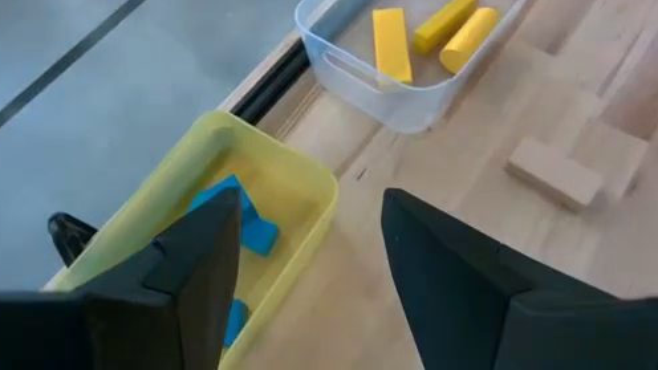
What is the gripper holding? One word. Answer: Nothing
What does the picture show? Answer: A gripper is above a wooden surface with a yellow bin of blue blocks, a clear bin of yellow blocks, and a plain wooden block lying loose.
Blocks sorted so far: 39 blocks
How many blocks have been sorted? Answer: So far, 39 blocks have been sorted.
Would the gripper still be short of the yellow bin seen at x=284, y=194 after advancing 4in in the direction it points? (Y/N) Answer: Y
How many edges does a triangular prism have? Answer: A triangular prism has nine edges.
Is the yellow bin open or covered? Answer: Open, with no lid
